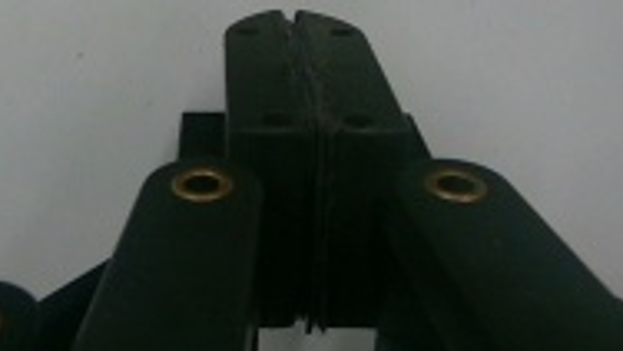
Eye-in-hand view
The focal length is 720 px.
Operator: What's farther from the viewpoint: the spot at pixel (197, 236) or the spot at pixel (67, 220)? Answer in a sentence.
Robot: The spot at pixel (67, 220) is further.
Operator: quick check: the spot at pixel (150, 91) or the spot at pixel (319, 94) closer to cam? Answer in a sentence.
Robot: It looks like the spot at pixel (319, 94) is nearer.
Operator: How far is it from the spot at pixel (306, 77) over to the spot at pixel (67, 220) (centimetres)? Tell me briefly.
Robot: About 4.7 centimetres apart.
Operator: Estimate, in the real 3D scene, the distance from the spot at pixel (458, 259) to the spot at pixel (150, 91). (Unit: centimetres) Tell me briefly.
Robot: About 6.9 centimetres apart.
